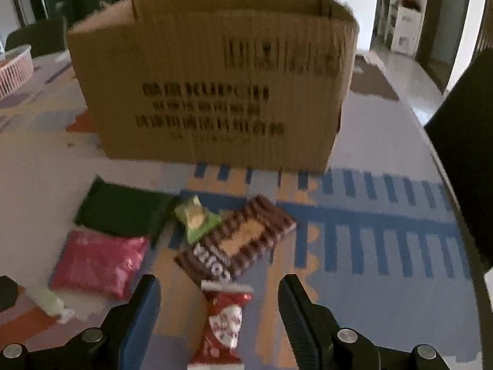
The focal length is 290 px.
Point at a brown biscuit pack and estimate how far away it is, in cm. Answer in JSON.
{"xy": [221, 256], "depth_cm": 20.6}
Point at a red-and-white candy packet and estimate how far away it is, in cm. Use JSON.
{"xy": [216, 358], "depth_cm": 15.2}
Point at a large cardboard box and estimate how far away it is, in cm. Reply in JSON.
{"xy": [239, 76], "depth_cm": 19.6}
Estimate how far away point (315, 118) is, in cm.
21.1
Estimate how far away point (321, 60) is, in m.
0.17
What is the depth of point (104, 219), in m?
0.23
